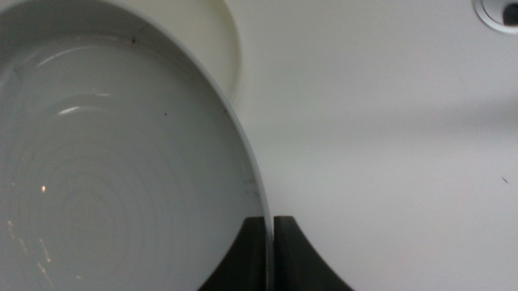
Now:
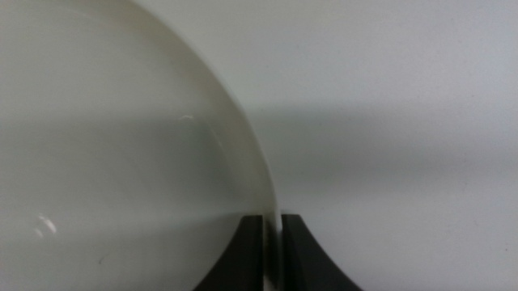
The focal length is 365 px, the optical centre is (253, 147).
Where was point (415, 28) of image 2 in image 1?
[285, 21]
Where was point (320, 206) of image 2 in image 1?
[253, 84]
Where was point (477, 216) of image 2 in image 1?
[316, 83]
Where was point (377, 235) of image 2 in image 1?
[276, 94]
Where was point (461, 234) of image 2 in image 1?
[311, 91]
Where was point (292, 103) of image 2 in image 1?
[241, 48]
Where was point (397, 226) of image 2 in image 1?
[284, 90]
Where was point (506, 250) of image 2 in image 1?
[331, 96]
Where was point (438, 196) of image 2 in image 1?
[299, 77]
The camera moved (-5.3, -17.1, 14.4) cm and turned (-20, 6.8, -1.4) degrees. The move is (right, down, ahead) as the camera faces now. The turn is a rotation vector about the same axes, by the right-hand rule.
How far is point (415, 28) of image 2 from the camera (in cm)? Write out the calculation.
In image 1: (285, 21)
Lens distortion: small
With the camera's turn undone = (285, 21) rotated by (20, -6.8, 1.4) degrees = (249, -148)
Disparity in y = -148 - 28 = -176 px
Pixels from centre = -148 - 147 = -295 px
Depth = (focal length * move down - pixels from centre * move ahead) / disparity = (365 * (-17.1) - (-295) * 14.4) / (-176) = (-6241.5 - (-4248)) / (-176) = -1993.5 / (-176) = 11.3 cm
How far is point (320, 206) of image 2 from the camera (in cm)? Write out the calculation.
In image 1: (253, 84)
Lens distortion: small
With the camera's turn undone = (253, 84) rotated by (20, -6.8, 1.4) degrees = (210, -64)
Disparity in y = -64 - 206 = -270 px
Pixels from centre = -64 - 147 = -211 px
Depth = (focal length * move down - pixels from centre * move ahead) / disparity = (365 * (-17.1) - (-211) * 14.4) / (-270) = (-6241.5 - (-3038.4)) / (-270) = -3203.1 / (-270) = 11.9 cm
